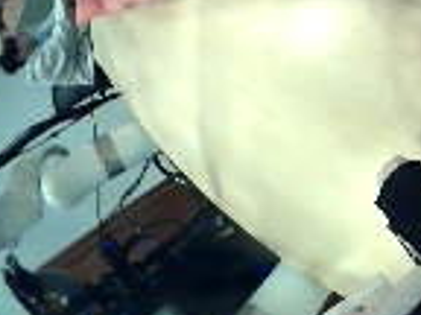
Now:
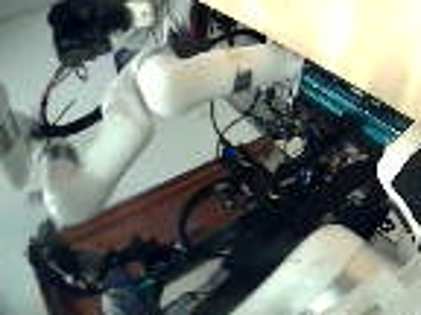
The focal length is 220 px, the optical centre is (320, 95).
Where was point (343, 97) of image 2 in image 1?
hidden
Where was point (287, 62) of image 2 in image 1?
[155, 139]
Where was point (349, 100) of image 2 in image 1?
hidden
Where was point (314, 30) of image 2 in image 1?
[154, 124]
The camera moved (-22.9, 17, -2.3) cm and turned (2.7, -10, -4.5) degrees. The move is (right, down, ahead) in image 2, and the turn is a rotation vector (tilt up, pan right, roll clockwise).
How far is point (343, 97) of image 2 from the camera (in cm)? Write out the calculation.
In image 1: hidden, so can't triangulate
Depth ≈ 46.5 cm
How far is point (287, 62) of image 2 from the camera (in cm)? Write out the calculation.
In image 1: (155, 139)
Lens distortion: too large to triangulate
Depth ≈ 50.2 cm
